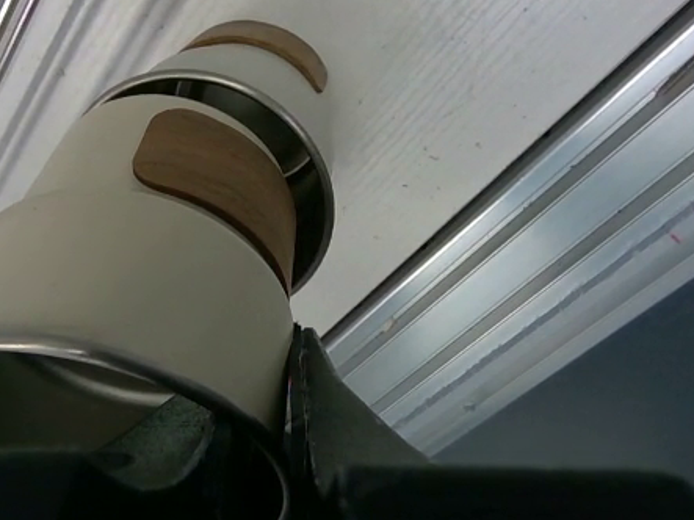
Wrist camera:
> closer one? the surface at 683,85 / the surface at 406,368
The surface at 683,85 is nearer the lens.
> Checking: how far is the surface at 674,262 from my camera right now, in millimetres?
267 mm.
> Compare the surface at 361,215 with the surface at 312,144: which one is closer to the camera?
The surface at 312,144.
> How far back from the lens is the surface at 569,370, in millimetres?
Somewhere near 301 mm.
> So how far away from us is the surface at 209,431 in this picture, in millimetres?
Roughly 88 mm from the viewpoint.
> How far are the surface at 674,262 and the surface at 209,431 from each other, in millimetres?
It's about 240 mm.
